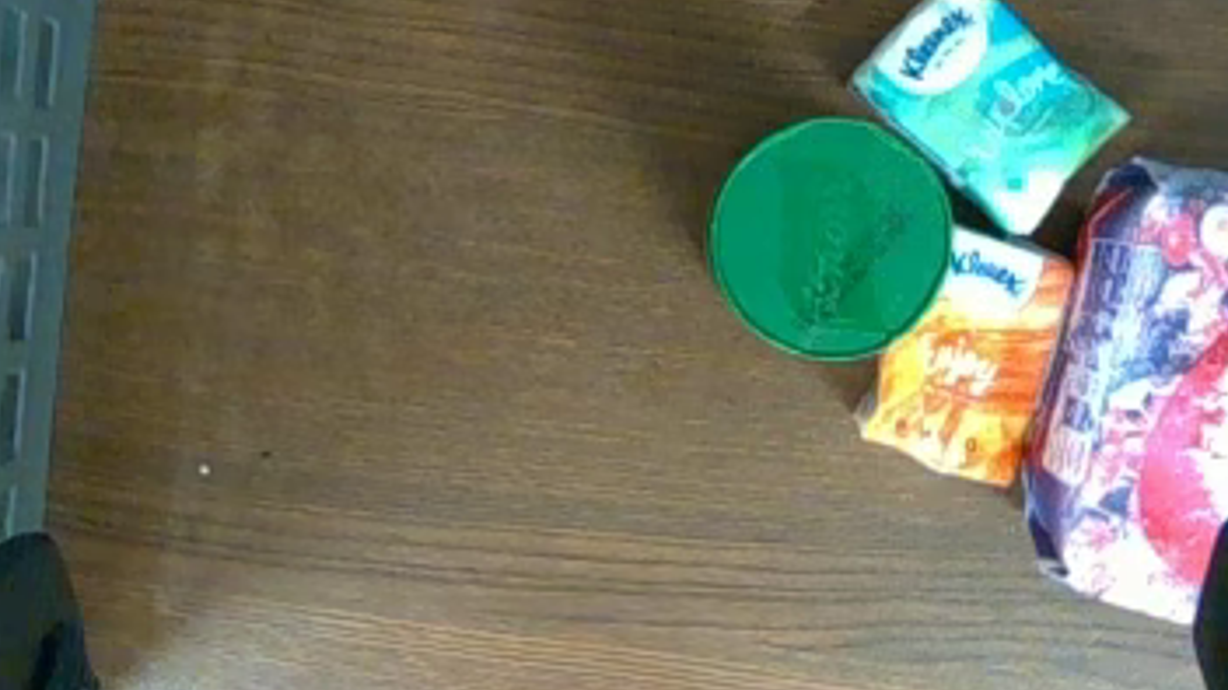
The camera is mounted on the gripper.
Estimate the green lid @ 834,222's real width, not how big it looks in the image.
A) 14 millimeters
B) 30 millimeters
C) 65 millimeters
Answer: C
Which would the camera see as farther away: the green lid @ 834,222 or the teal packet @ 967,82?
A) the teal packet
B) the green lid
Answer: A
